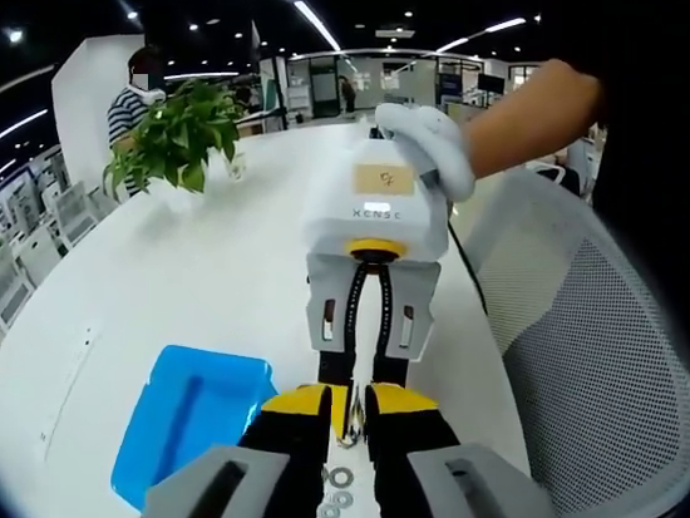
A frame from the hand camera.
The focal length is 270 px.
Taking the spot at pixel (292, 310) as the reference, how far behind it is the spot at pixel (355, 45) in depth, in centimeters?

421.0 cm.

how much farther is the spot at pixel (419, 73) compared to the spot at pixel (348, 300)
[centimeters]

460.7 cm.

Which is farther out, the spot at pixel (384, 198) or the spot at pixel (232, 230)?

The spot at pixel (232, 230).

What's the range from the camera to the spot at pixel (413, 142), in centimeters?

11.1 cm.

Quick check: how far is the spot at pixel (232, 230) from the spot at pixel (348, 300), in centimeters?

41.8 cm.

